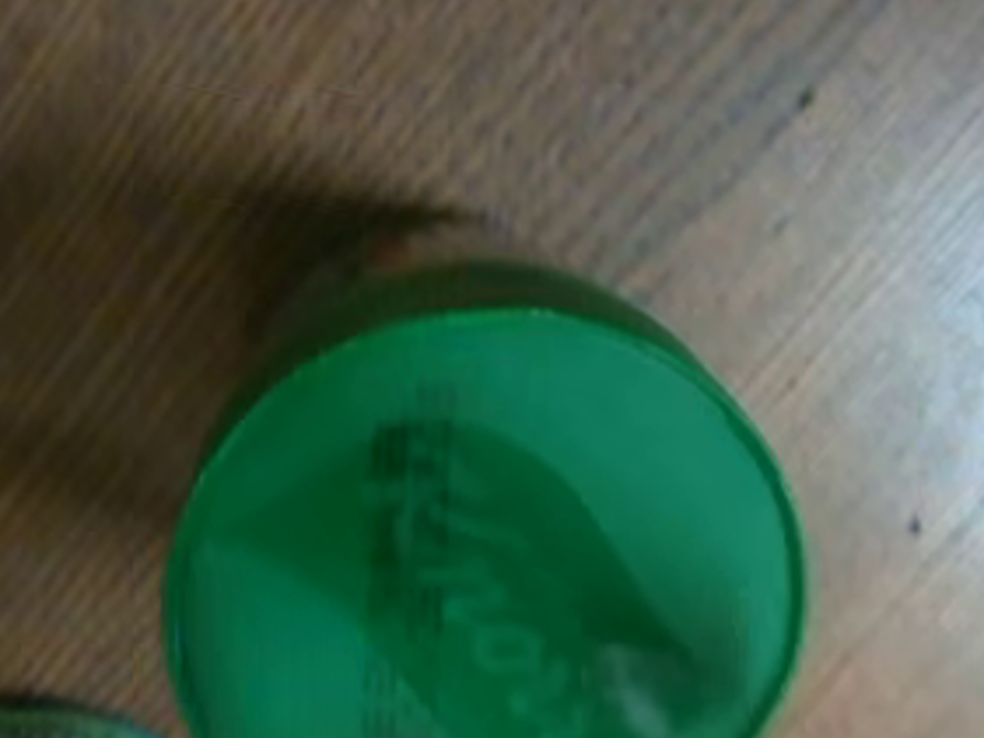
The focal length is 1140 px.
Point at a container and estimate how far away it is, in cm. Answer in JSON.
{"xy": [492, 571], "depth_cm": 11.5}
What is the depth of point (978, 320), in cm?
20.4
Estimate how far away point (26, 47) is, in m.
0.166
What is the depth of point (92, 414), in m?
0.184
